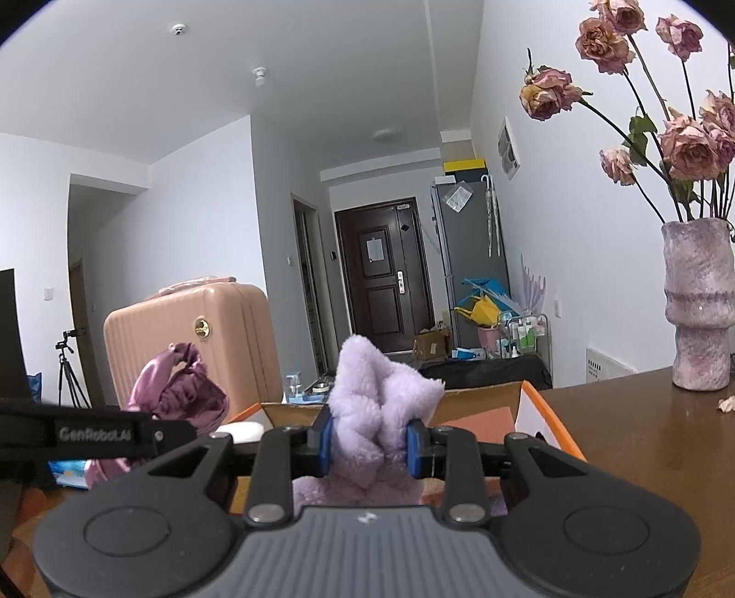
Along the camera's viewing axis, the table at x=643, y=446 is 10 inches out.
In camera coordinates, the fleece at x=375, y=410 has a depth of 5 inches.
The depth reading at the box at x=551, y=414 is 10 inches.
